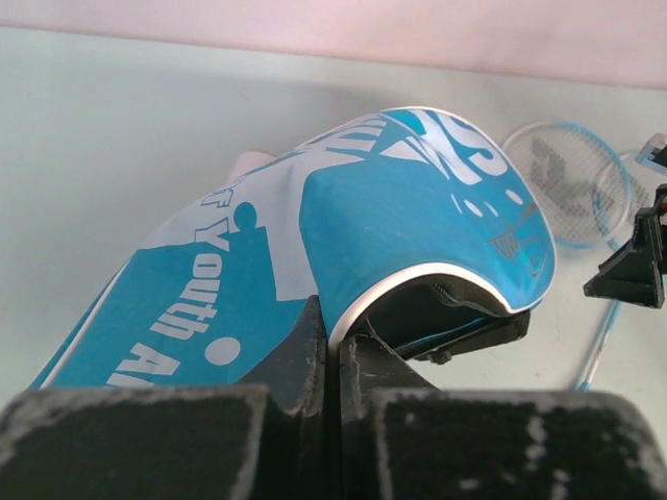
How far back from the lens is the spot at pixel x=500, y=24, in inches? 24.1in
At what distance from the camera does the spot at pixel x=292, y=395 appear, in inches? 2.8in
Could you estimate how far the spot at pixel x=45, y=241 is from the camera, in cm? 42.3cm
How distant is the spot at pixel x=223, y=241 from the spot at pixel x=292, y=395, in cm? 11.4cm
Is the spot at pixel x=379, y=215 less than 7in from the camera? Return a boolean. True
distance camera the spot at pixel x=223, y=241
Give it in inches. 6.9in
